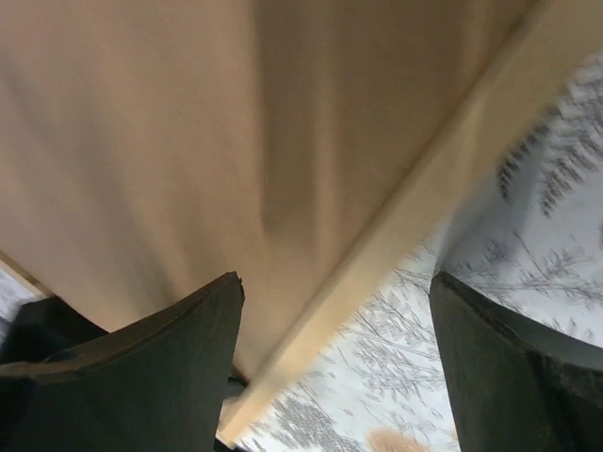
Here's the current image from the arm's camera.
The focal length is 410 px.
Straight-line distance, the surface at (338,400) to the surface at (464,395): 13.7 cm.
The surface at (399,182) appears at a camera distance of 13.1 cm.
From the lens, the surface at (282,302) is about 19.7 cm away.
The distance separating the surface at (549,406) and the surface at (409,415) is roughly 15.9 cm.
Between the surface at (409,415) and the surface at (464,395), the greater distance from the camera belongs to the surface at (409,415).
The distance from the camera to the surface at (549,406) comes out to 6.1 cm.
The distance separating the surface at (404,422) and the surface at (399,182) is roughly 14.3 cm.
